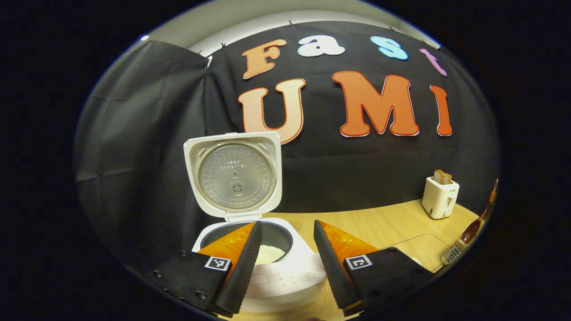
1. From the camera, how far is the point at (344, 198) in millimetres? Digits only.
589
2. How far is the point at (258, 169) from where the picture was taken in millimetres? Digits only.
357
3. Which sits in front relative to the camera, the point at (258, 199) or the point at (287, 92)?
point at (258, 199)
4. Check which of the point at (374, 239) and the point at (177, 218) is farther from the camera.
point at (177, 218)
